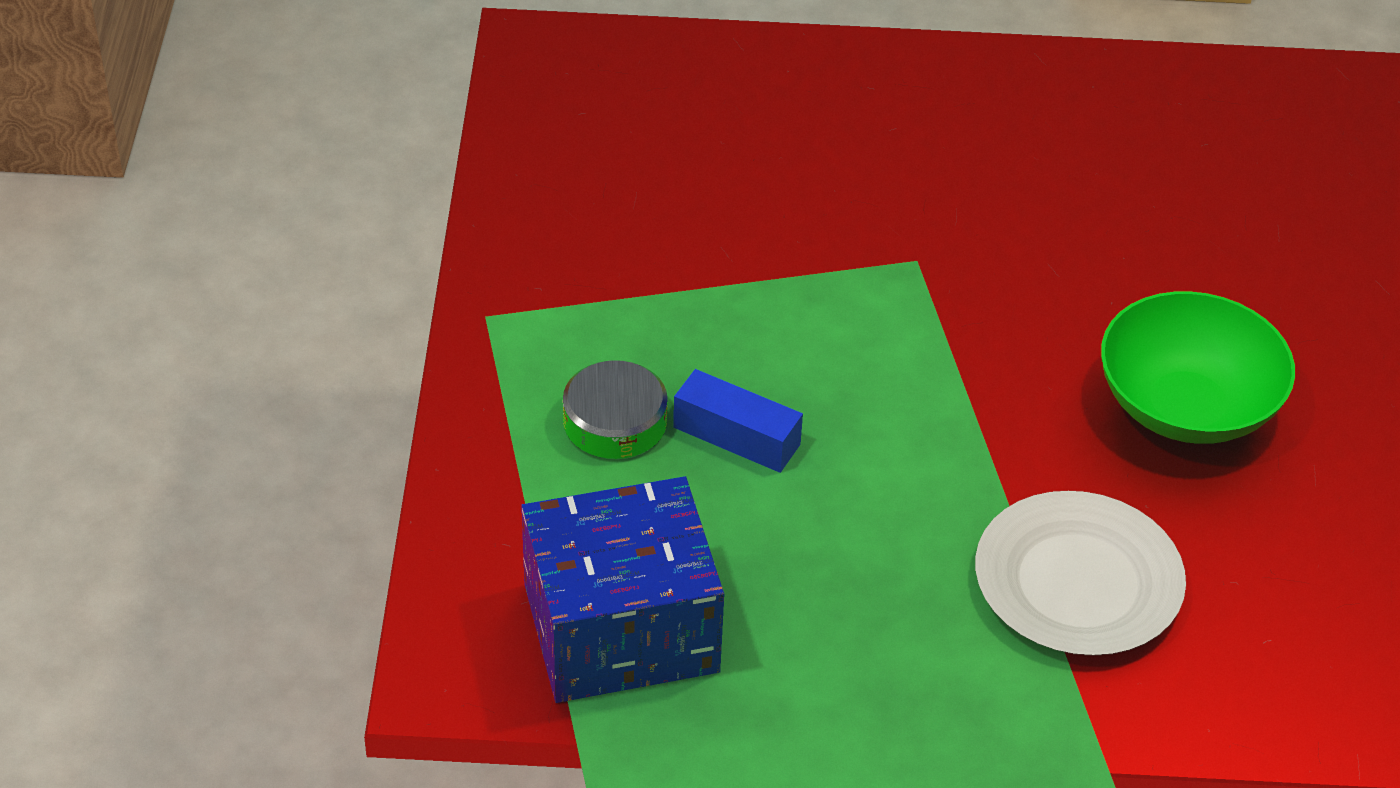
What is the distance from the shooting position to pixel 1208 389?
2199 millimetres

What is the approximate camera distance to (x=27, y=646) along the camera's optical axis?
2.91 meters

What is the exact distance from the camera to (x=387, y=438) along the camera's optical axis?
312.9cm

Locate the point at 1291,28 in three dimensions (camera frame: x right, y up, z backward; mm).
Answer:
(830, 513, -3696)

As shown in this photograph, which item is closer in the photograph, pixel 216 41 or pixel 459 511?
pixel 459 511

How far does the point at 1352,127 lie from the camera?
2435mm

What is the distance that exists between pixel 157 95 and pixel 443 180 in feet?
1.39

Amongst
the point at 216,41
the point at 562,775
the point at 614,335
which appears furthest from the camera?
the point at 216,41

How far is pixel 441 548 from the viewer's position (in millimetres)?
2066

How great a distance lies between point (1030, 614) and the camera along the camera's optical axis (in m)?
2.02

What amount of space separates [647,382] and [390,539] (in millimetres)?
950

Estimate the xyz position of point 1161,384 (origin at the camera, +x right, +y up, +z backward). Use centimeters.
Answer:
(38.6, 0.8, -220.1)

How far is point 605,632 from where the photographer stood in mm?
1918

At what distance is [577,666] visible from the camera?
6.363 ft

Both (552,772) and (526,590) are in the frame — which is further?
(552,772)

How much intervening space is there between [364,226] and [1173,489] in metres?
1.52

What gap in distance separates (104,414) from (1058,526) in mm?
1453
